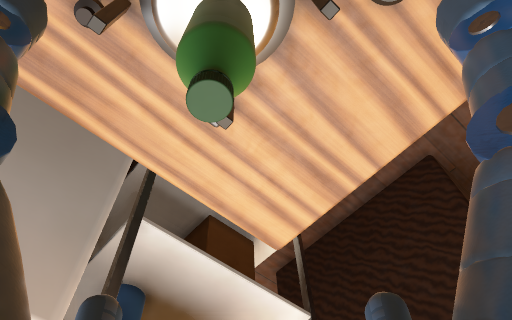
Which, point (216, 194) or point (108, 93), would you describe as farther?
point (216, 194)

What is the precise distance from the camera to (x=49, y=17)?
0.499m

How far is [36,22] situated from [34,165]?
71.0 cm

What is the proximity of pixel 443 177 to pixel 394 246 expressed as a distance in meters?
0.325

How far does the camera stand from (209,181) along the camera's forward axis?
64.4cm

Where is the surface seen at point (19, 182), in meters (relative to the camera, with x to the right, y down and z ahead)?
(-0.404, 0.038, 0.667)

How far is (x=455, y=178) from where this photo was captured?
5.432ft

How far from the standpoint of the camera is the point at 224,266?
0.948 metres

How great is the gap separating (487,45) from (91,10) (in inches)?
19.44

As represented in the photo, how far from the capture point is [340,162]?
0.632 meters

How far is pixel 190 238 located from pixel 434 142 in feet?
3.475

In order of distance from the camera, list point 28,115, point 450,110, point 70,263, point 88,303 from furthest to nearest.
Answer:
point 28,115 > point 70,263 > point 450,110 > point 88,303

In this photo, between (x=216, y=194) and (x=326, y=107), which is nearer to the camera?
(x=326, y=107)

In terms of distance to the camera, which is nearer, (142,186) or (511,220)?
(511,220)

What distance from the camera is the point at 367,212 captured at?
1.713 meters

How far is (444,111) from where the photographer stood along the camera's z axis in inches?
23.16

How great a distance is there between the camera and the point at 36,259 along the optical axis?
596 mm

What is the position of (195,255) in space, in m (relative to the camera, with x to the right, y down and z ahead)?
(-0.142, 0.225, 0.919)

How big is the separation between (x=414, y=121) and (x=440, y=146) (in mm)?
1156

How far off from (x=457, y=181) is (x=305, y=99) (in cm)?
131.2

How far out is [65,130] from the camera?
0.832m

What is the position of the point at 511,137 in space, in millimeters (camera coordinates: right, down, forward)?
(40, -4, 61)

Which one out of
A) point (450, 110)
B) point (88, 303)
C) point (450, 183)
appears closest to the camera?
point (88, 303)
